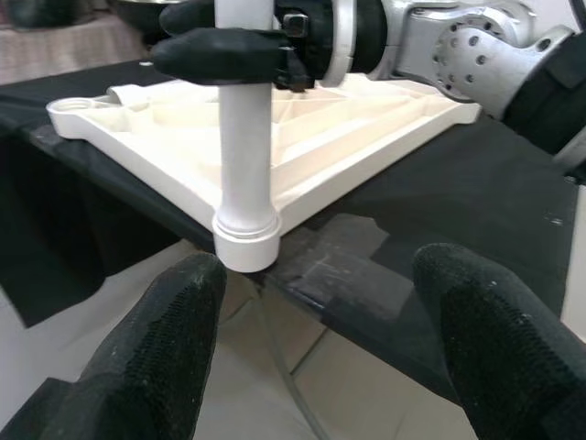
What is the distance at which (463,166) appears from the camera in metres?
0.474

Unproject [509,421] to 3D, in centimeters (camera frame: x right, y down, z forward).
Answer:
(3.7, 3.5, 6.4)

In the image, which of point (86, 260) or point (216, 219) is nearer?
point (216, 219)

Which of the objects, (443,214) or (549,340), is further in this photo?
(443,214)

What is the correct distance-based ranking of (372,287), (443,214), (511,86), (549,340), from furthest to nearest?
(443,214) > (372,287) > (511,86) > (549,340)

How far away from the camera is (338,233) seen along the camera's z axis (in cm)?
35.2

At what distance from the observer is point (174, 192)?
368mm

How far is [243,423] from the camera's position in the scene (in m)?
0.821

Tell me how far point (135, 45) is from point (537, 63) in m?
1.194

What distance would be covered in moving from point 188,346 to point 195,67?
16.1 cm

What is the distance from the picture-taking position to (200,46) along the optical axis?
0.189 metres

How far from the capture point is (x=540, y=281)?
31.4cm

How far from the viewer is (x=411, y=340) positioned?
0.262m

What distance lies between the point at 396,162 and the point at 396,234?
0.483 feet

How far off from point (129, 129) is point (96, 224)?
0.465 metres

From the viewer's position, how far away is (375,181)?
431mm

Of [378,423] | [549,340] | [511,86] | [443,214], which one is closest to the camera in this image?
[549,340]

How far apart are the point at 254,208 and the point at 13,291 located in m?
0.766

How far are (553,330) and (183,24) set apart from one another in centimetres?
23.1

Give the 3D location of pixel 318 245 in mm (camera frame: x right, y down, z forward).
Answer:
(19, 25, 337)

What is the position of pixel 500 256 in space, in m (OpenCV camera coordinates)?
(0.185, 0.035, 0.338)

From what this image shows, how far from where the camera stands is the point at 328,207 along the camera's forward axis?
38.4 centimetres
